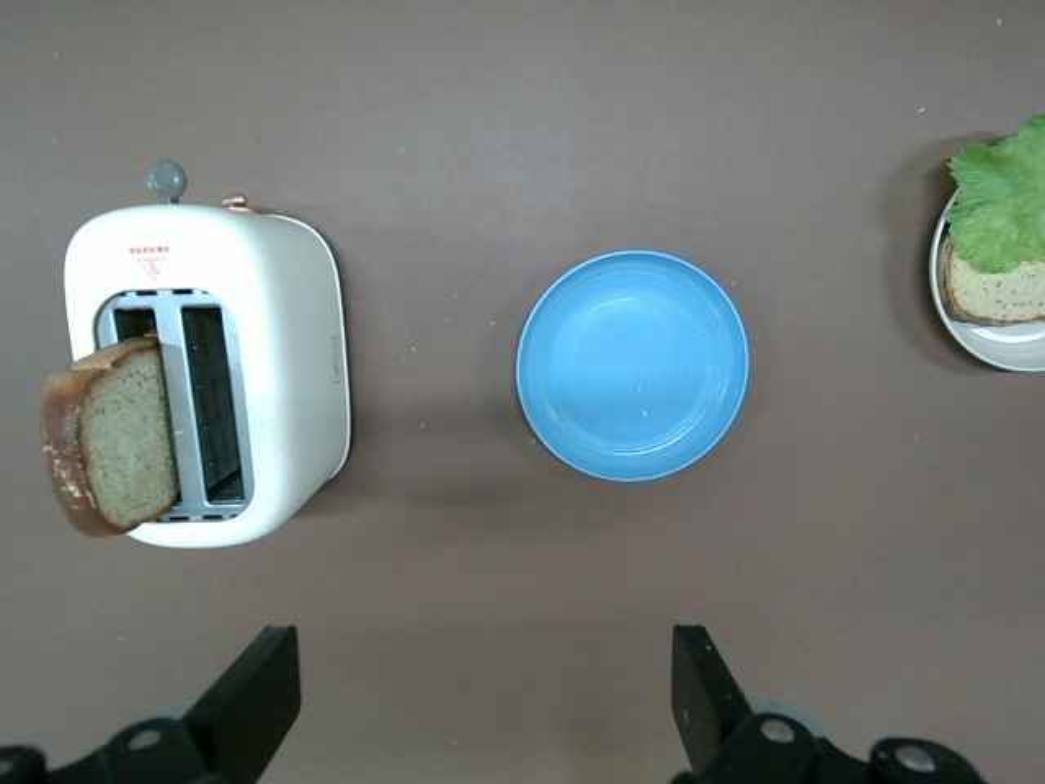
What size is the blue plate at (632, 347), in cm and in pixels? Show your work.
True size ≈ 19.9 cm
Opposite edges: (631, 250), (631, 481)
Size in the image = 481 - 250 = 231 px
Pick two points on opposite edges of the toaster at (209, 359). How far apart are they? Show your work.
True size ≈ 21.7 cm
Opposite edges: (194, 204), (228, 543)
Size in the image = √((228 - 194)² + (543 - 204)²) = 341 px
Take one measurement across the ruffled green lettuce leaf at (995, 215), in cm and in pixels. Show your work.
True size ≈ 10.2 cm
Opposite edges: (995, 144), (995, 271)
Size in the image = 271 - 144 = 127 px
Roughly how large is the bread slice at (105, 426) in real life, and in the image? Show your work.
True size ≈ 10.3 cm
Opposite edges: (95, 353), (120, 533)
Size in the image = √((120 - 95)² + (533 - 353)²) = 182 px
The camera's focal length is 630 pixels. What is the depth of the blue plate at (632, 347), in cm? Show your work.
Distance from the camera = focal length × true size / size in the image = 630 × 19.9 / 231 = 54.3 cm
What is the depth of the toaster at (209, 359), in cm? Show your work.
Distance from the camera = focal length × true size / size in the image = 630 × 21.7 / 341 = 40.1 cm
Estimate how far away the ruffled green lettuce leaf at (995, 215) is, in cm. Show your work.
Distance from the camera = focal length × true size / size in the image = 630 × 10.2 / 127 = 50.6 cm
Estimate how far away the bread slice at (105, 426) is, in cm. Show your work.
Distance from the camera = focal length × true size / size in the image = 630 × 10.3 / 182 = 35.7 cm
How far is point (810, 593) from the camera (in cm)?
61.1
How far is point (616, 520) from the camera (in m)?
0.59
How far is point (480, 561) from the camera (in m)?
0.60
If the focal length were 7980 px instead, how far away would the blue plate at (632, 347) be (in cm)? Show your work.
Distance from the camera = focal length × true size / size in the image = 7980 × 19.9 / 231 = 687.5 cm
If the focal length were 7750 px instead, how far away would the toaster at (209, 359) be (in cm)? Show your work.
Distance from the camera = focal length × true size / size in the image = 7750 × 21.7 / 341 = 493.2 cm
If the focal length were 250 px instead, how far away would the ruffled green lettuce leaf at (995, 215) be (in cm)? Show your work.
Distance from the camera = focal length × true size / size in the image = 250 × 10.2 / 127 = 20.1 cm
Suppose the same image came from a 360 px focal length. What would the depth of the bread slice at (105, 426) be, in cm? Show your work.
Distance from the camera = focal length × true size / size in the image = 360 × 10.3 / 182 = 20.4 cm
